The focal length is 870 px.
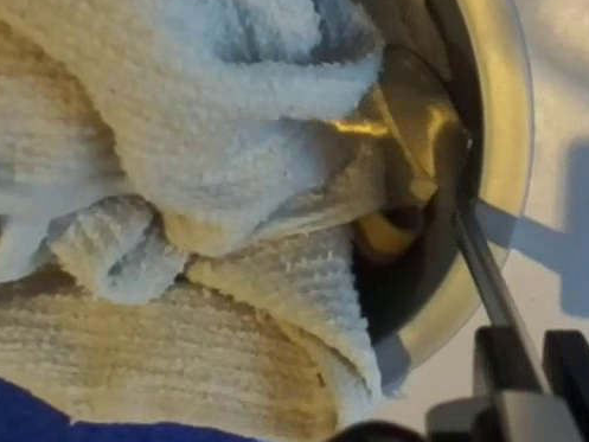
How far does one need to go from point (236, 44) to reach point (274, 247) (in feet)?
0.187

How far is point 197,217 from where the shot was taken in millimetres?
209

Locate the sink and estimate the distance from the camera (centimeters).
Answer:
[513, 107], 19.5 centimeters

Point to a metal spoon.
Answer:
(481,257)

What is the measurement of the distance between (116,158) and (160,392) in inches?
2.44

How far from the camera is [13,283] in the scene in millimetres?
239

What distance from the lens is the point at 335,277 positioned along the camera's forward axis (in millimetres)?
222

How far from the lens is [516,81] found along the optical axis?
0.192 metres

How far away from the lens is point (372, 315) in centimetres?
23.2

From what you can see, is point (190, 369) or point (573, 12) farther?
point (190, 369)

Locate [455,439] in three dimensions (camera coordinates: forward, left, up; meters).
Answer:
(0.119, -0.023, -0.031)

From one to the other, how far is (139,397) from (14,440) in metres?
0.054

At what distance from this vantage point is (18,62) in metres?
0.189

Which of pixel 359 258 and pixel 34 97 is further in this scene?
pixel 359 258

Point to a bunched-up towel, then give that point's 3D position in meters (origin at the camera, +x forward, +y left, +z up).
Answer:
(88, 70), at (0.176, 0.040, 0.029)

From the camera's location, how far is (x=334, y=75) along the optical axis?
19.7 centimetres

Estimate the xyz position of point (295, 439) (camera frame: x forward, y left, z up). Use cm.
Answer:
(22.1, 0.0, -5.6)

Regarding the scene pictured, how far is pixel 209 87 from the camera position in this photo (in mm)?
177

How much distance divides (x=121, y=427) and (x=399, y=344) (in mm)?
80
